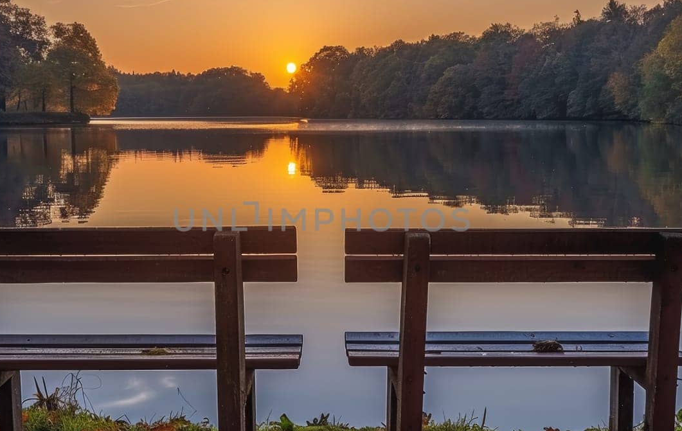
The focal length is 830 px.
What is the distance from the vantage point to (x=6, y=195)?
24.3 metres

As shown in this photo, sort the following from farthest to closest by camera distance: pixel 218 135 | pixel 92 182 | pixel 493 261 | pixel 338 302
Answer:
pixel 218 135 → pixel 92 182 → pixel 338 302 → pixel 493 261

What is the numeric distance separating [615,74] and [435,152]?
4399 cm

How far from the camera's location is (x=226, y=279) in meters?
3.60

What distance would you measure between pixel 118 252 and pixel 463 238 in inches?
60.4

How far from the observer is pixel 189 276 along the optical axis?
3.69 meters

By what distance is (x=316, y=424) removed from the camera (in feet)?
20.0

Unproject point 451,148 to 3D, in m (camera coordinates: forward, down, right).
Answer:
(45.40, -3.68, 6.02)

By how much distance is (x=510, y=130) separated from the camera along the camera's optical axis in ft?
234

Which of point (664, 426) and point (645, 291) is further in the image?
point (645, 291)

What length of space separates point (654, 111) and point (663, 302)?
233 ft

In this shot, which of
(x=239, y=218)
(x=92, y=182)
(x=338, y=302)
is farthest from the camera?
(x=92, y=182)

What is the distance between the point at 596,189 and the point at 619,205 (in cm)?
370

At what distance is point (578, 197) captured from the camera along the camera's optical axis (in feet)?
78.1

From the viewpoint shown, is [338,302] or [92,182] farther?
[92,182]

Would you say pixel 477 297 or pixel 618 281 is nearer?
pixel 618 281

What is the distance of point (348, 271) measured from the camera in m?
3.73

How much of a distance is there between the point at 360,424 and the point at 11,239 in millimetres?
3671

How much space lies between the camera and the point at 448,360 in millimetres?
4012

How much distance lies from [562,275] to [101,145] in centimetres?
4883

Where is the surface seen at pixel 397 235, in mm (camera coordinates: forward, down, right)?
(3721, 89, 253)

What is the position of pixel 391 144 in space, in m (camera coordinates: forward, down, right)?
(48.38, -4.11, 2.95)

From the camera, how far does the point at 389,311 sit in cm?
1017
